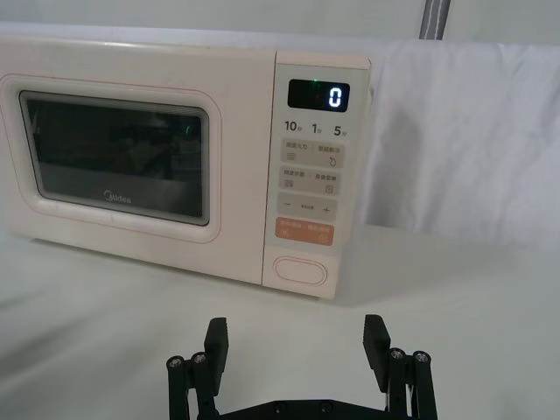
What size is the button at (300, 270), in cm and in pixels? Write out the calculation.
True span ≈ 5.7 cm
Edges: (273, 265), (326, 275)
Span in the image = √((326 - 273)² + (275 - 265)²) = 54 px
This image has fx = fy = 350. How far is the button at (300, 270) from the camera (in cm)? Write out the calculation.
Distance = focal length · true span / span in the image = 350 · 5.7 / 54 = 36.9 cm
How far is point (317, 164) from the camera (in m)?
0.319
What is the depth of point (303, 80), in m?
0.295
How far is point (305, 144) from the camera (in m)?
0.315
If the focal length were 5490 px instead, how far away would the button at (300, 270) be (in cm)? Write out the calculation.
Distance = focal length · true span / span in the image = 5490 · 5.7 / 54 = 579.5 cm
